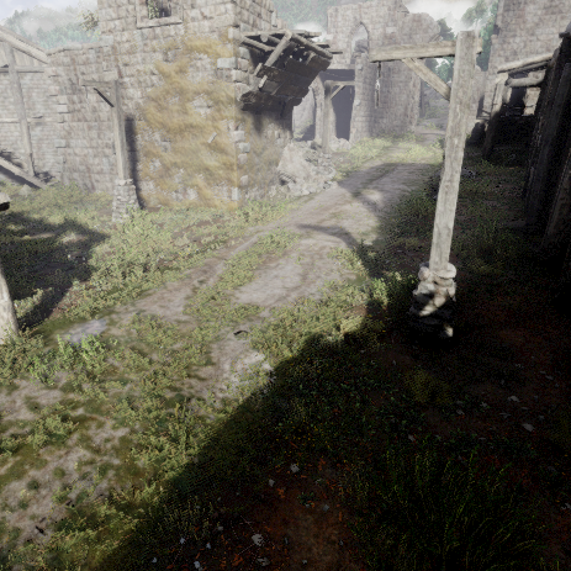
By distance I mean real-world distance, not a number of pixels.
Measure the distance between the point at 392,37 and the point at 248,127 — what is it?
24004mm

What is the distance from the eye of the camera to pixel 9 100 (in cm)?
2207

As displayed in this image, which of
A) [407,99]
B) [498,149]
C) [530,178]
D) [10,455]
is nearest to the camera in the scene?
[10,455]

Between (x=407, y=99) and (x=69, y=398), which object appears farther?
(x=407, y=99)

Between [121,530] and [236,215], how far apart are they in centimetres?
1127

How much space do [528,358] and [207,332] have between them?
17.4 ft

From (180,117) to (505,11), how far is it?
1307 inches

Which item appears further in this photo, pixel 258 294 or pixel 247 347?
pixel 258 294

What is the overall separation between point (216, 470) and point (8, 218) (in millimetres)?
17336

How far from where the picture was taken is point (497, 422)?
5.40 metres

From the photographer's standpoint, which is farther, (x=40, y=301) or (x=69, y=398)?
(x=40, y=301)

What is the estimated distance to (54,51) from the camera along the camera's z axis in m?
17.2

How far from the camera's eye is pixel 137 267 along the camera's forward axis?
33.6 feet

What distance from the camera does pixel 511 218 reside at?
1363cm

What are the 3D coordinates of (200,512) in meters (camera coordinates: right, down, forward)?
(-0.87, 2.27, 4.19)

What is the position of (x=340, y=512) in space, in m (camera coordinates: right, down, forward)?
(0.54, 2.23, 4.20)

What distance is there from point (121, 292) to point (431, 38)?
1305 inches

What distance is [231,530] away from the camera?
4.03 metres

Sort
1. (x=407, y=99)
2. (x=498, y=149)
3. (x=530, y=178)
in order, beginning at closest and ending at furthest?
1. (x=530, y=178)
2. (x=498, y=149)
3. (x=407, y=99)

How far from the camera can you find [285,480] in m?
4.55

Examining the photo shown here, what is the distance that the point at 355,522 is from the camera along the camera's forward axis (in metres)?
4.11

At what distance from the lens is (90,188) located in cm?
1934

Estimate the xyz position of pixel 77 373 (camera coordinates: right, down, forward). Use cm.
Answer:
(-320, 132, 604)
